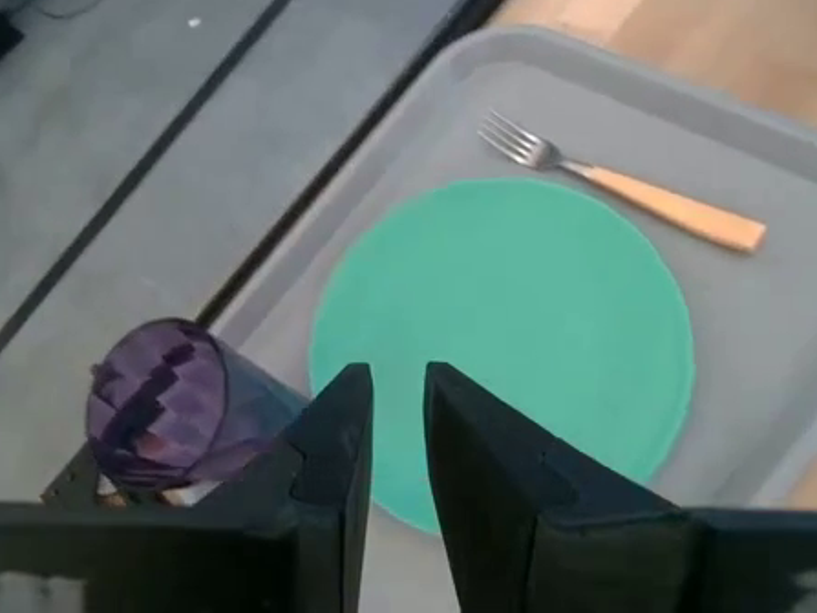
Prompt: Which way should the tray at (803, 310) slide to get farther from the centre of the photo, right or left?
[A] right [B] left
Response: [A]

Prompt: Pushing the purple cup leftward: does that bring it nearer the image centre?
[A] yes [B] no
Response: [B]

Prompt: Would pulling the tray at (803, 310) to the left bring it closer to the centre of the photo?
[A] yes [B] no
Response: [A]

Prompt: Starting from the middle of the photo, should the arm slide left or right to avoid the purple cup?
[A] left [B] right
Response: [B]

